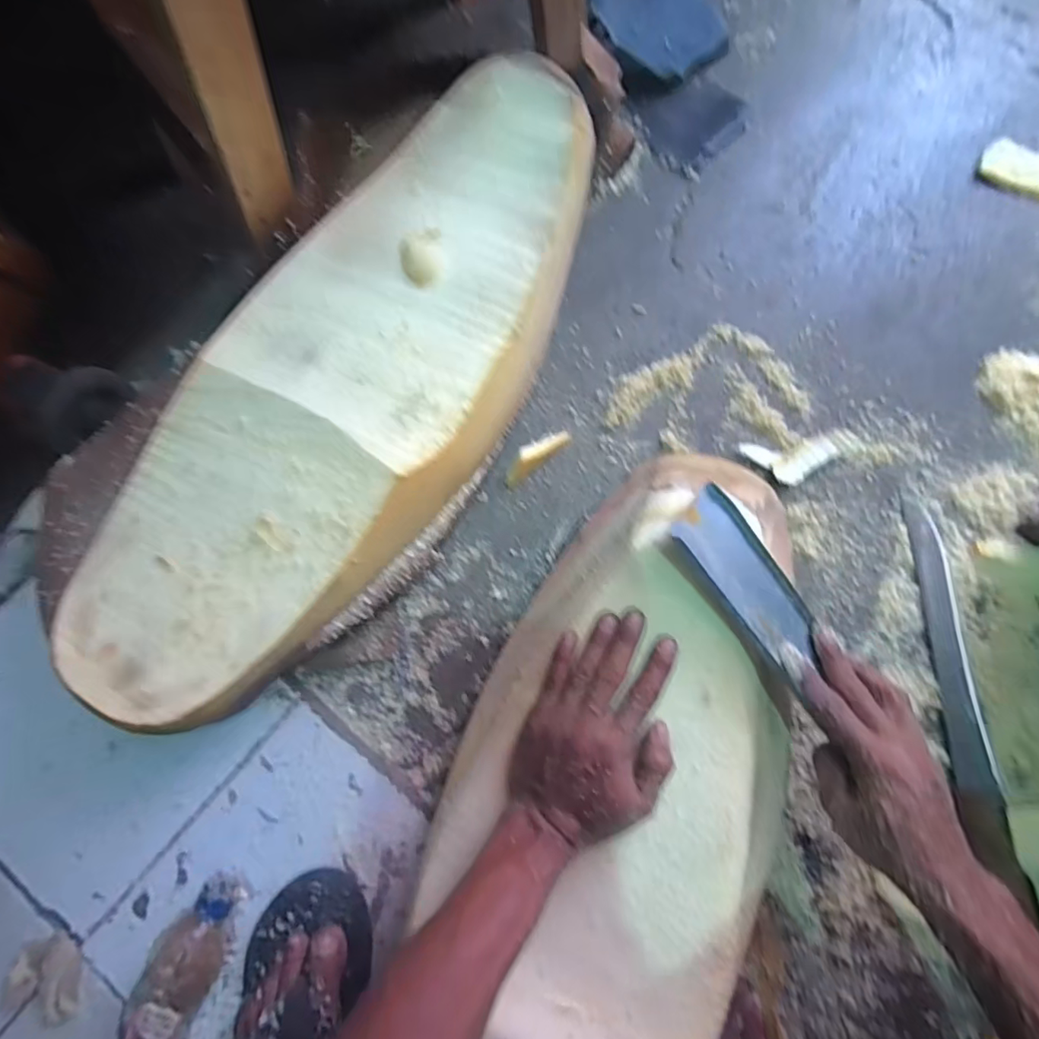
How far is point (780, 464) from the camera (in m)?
0.568
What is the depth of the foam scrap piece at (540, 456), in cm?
57.5
